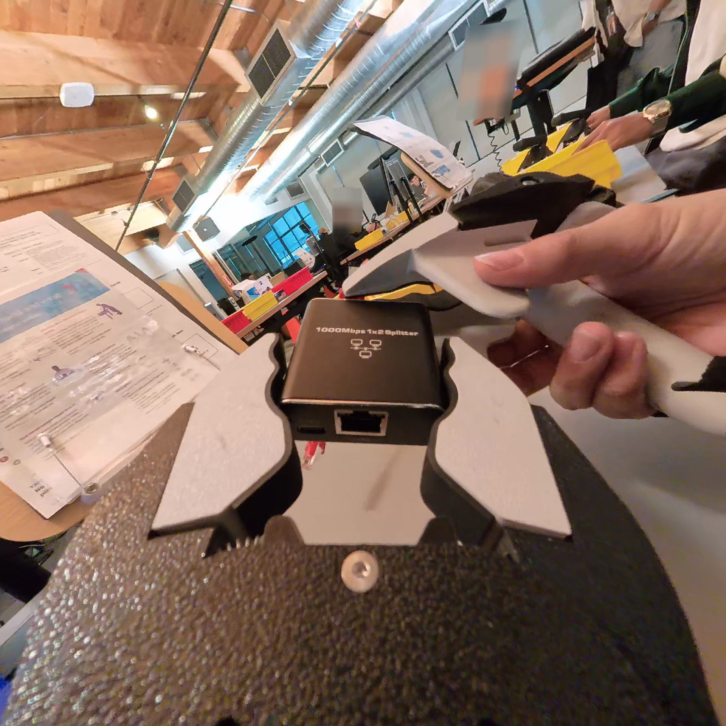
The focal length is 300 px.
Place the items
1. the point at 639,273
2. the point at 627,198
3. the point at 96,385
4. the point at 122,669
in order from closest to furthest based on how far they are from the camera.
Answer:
the point at 122,669
the point at 639,273
the point at 96,385
the point at 627,198

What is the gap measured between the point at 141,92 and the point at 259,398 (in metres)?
4.596

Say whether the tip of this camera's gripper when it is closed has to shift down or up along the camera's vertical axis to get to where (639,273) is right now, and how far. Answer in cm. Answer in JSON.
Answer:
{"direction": "up", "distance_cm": 2.4}

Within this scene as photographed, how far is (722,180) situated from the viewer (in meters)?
0.537

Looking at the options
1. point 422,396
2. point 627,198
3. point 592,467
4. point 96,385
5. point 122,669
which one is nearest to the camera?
point 122,669

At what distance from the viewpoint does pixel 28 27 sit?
2.405 metres

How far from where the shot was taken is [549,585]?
48mm

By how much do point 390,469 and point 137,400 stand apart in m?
0.360

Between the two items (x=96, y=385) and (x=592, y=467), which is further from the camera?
(x=96, y=385)

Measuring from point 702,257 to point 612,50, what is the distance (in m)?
3.044

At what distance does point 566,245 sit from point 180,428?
13.9 centimetres

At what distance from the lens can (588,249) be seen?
11.1 cm

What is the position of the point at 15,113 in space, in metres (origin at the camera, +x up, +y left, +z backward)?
(2.429, 3.378, -2.963)

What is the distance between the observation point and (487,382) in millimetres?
96

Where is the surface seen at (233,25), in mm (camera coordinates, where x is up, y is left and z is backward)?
(3791, 1455, -3421)

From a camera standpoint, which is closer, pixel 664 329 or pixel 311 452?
pixel 664 329

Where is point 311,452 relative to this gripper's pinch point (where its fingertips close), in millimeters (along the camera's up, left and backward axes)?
(-119, 62, -225)

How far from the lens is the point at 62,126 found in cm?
338.9

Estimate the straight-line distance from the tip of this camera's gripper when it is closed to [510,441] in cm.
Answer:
8.2

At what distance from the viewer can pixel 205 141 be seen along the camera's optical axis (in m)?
4.651

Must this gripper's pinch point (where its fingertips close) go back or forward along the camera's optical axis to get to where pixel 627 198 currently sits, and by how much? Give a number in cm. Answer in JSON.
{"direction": "forward", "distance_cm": 37.5}

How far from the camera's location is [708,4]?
613mm

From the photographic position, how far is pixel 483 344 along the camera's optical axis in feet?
0.512

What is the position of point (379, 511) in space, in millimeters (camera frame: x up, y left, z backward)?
(-118, -13, -243)

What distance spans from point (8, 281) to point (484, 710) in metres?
0.666

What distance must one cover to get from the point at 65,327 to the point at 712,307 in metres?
0.627

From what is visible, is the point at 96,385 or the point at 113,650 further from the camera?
the point at 96,385
